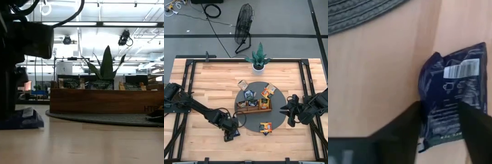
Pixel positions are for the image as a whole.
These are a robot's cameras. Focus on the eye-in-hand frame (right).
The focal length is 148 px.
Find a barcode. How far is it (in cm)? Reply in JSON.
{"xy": [462, 69], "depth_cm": 9.7}
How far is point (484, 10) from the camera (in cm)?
11.0
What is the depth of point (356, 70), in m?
0.095
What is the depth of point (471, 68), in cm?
9.8
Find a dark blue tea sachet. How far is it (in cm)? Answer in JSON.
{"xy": [457, 86], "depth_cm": 9.8}
